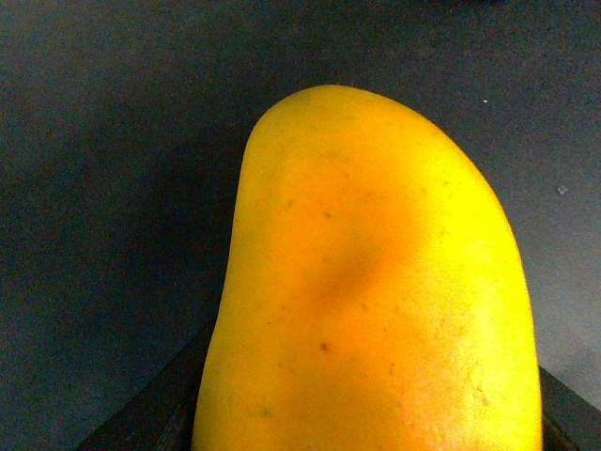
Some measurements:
Checking: how far is the spot at pixel (214, 340) from my camera right now?
A) 7 cm
B) 15 cm
A)
Tell me the distance between the camera and the spot at pixel (192, 266).
A) 11 cm
B) 3 cm
C) 6 cm
A)
So how far away from us is the mango @ (375, 282) in this picture?
A) 6 cm
B) 21 cm
C) 11 cm
A)
How far does the camera sit from the spot at pixel (54, 25)?
A) 8 cm
B) 21 cm
C) 13 cm
D) 35 cm
C)
I want to know how far the dark tabletop @ (94, 141) is from the camera.
A) 6 cm
B) 12 cm
C) 3 cm
B)
how far away is the spot at pixel (327, 69) from the camera in this shot
A) 22 cm
B) 11 cm
B)
What is the depth value of the spot at pixel (156, 393)?
A) 40 cm
B) 12 cm
C) 22 cm
D) 7 cm
D)
